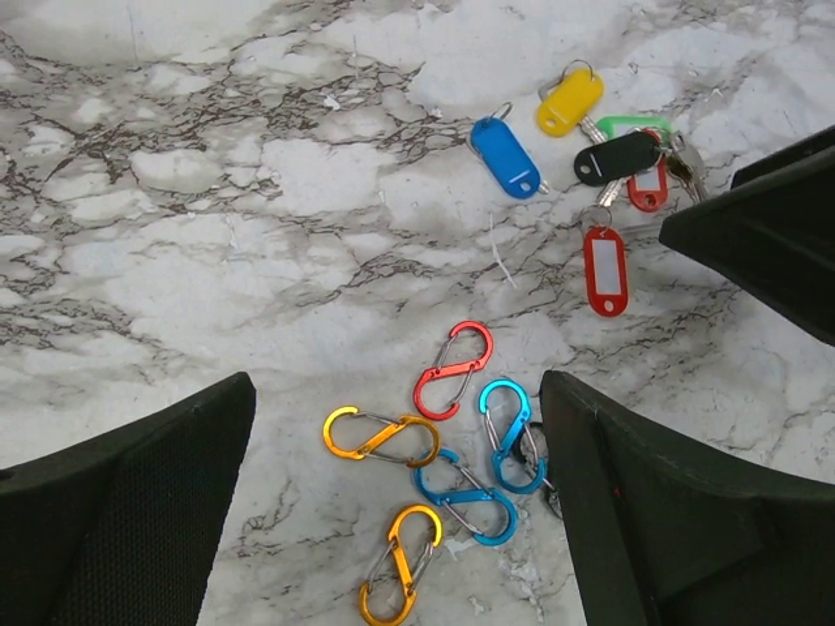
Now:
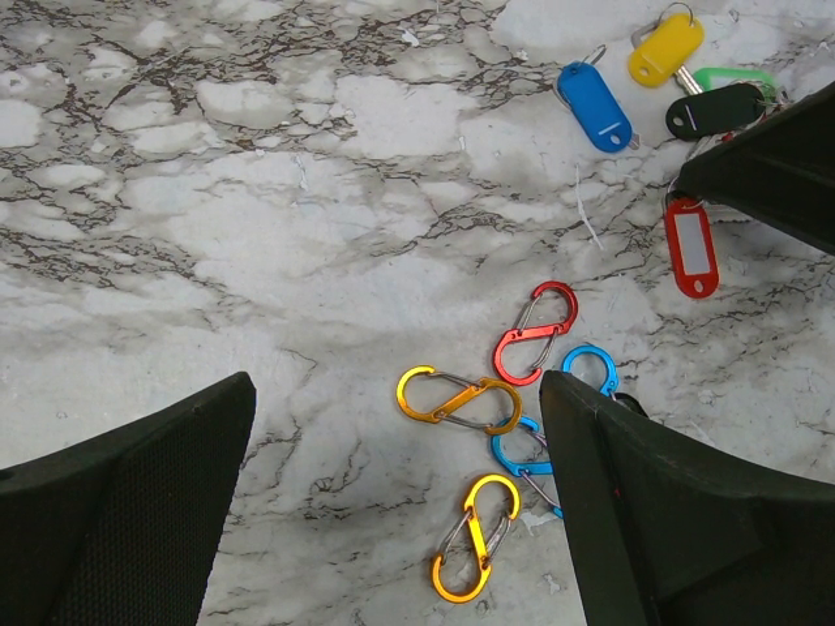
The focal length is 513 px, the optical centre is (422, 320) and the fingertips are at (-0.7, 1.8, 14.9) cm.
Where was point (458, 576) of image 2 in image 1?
[386, 603]
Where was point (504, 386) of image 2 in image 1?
[423, 422]
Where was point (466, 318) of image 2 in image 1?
[388, 360]
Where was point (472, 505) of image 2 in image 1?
[397, 535]
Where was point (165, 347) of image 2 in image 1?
[102, 401]
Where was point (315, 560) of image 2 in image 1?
[248, 595]
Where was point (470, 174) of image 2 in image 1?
[390, 225]
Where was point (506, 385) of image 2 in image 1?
[425, 421]
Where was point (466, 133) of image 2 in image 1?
[385, 187]
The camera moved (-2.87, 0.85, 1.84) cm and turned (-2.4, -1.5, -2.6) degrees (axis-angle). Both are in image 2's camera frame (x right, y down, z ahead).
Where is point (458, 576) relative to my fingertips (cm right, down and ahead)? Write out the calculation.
Match in image 1: (386, 603)
Lens distortion: small
With the camera's turn undone = (386, 603) rotated by (2.4, 1.5, 2.6) degrees = (388, 574)
Parallax in x = 388 - 458 = -70 px
Pixels from centre = 388 - 422 = -34 px
Depth = (focal length * move right - pixels from centre * move ahead) / parallax = (513 * (-2.87) - (-34) * 1.84) / (-70) = (-1472.31 - (-62.56)) / (-70) = -1409.75 / (-70) = 20.1 cm
Right of the camera = (x - centre x) * depth / focal length = (458 - 422) * 20.1 / 513 = 1.4 cm
Down from the camera = (y - centre y) * depth / focal length = (576 - 320) * 20.1 / 513 = 10.0 cm
From the fingertips = (right, down, depth) - fingertips = (1.4, 10.0, 20.1) - (-0.7, 1.8, 14.9) = (2.1, 8.2, 5.2) cm
Is that point where the fingertips would close? no
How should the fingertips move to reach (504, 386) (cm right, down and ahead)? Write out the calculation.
Match in image 1: (423, 422)
Lens distortion: small
With the camera's turn undone = (423, 422) rotated by (2.4, 1.5, 2.6) degrees = (432, 400)
Parallax in x = 432 - 504 = -72 px
Pixels from centre = 432 - 422 = 10 px
Depth = (focal length * move right - pixels from centre * move ahead) / parallax = (513 * (-2.87) - 10 * 1.84) / (-72) = (-1472.31 - 18.4) / (-72) = -1490.71 / (-72) = 20.7 cm
Right of the camera = (x - centre x) * depth / focal length = (504 - 422) * 20.7 / 513 = 3.3 cm
Down from the camera = (y - centre y) * depth / focal length = (386 - 320) * 20.7 / 513 = 2.7 cm
From the fingertips = (right, down, depth) - fingertips = (3.3, 2.7, 20.7) - (-0.7, 1.8, 14.9) = (4.0, 0.9, 5.8) cm
Is that point where the fingertips would close? no
